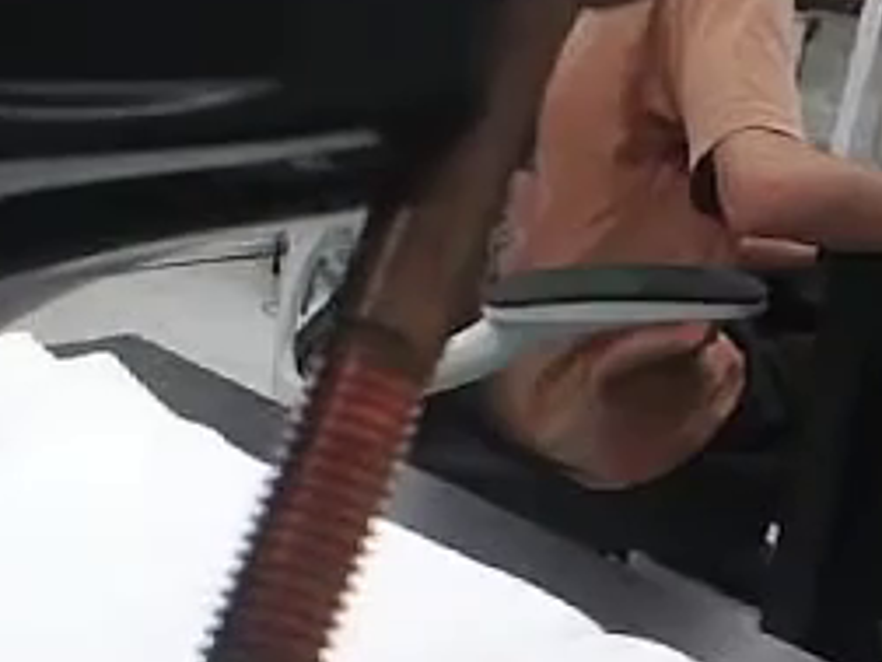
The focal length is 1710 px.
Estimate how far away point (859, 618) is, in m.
1.67
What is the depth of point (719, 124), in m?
1.45
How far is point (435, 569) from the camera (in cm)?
71.1
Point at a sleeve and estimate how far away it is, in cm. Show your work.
Position in the image: (729, 8)
Edge pixels: (659, 45), (796, 37)
Apparent size = sqrt((796 - 659)^2 + (45 - 37)^2) = 137 px
True size ≈ 11.7 cm
Distance = focal length * true size / apparent size = 1710 * 11.7 / 137 = 146.0 cm
